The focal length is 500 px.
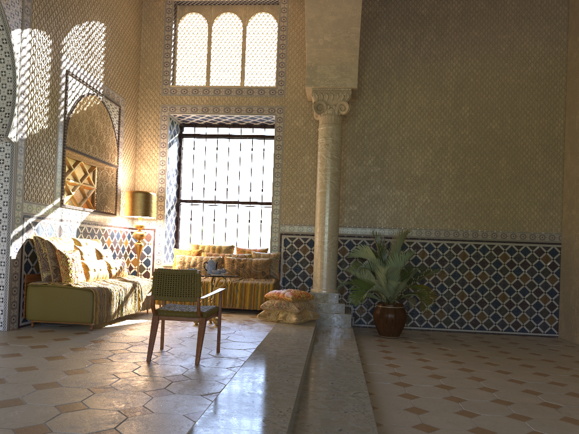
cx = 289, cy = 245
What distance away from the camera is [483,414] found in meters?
5.98

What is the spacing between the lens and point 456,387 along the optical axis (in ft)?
23.5

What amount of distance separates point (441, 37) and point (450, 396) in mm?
9445

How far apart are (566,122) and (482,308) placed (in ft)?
16.3

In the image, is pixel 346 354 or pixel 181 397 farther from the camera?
pixel 346 354

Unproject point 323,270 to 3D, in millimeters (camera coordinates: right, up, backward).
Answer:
(807, -601, -11816)

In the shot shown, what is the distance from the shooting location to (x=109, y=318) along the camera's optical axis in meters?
8.99

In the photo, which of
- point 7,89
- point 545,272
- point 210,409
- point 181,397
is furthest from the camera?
point 545,272

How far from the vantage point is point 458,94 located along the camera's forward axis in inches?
492

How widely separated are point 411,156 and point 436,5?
151 inches

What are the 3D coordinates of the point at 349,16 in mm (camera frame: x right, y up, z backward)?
(1309, 4978, -10883)

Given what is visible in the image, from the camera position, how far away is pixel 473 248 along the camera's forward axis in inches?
489

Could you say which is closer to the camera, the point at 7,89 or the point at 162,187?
the point at 7,89

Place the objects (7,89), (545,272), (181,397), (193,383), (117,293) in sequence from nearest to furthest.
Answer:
(181,397) < (193,383) < (7,89) < (117,293) < (545,272)

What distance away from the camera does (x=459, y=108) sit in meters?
12.5

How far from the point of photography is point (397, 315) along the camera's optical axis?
11.0 m

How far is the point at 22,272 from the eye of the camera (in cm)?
860

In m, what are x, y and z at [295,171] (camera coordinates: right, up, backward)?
(0.15, 1.89, -12.85)

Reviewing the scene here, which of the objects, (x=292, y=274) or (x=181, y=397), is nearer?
(x=181, y=397)

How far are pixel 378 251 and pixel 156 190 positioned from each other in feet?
19.7

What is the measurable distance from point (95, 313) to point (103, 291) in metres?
0.44

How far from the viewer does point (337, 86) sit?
1167cm

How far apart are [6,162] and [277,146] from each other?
6482 mm
